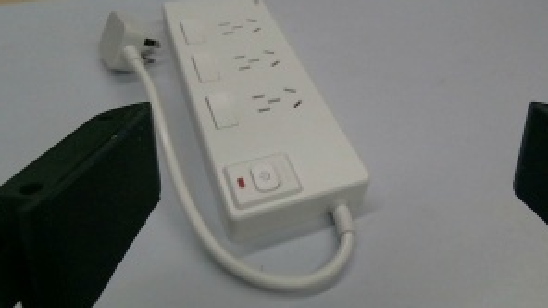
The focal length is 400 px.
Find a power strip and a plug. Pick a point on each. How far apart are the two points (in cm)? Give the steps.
Power strip: pixel (287, 171), depth: about 22.9 cm
Plug: pixel (124, 34), depth: about 28.3 cm
Difference in the image plane: about 14.8 cm
Depth difference = 28.3 - 22.9 = 5.4 cm
Distance = sqrt(difference in the image plane^2 + depth difference^2) = sqrt(14.8^2 + 5.4^2) = 15.8 cm
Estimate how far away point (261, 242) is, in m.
0.23
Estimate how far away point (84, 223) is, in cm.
6.8
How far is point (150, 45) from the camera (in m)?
0.31
